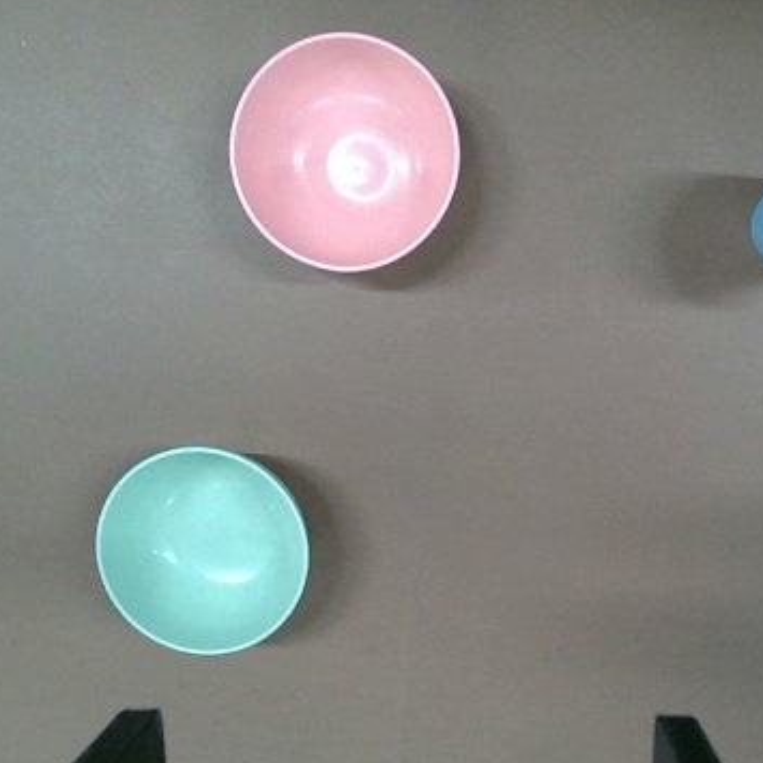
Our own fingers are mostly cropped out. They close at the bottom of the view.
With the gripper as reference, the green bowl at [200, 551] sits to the left.
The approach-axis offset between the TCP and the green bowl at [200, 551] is 40.4 cm.
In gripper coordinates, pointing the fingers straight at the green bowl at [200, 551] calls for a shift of 17.2 cm to the left and 7.0 cm down.
